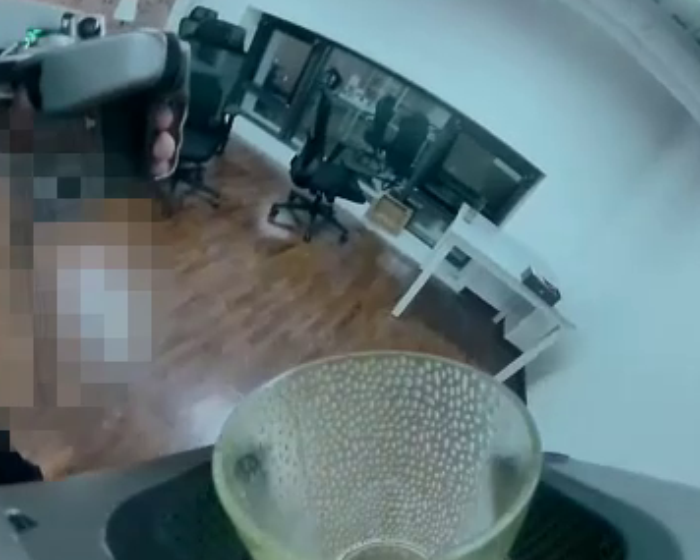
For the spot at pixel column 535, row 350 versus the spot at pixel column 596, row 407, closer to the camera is the spot at pixel column 596, row 407.
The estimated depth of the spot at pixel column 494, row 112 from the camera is 2.1 metres.
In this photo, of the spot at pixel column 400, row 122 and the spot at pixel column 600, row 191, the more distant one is the spot at pixel column 400, row 122.
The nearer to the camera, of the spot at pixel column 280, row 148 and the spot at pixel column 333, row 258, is the spot at pixel column 333, row 258.
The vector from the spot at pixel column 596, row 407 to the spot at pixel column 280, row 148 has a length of 3.8 metres.
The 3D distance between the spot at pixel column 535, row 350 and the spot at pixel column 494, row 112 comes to 1.9 metres.
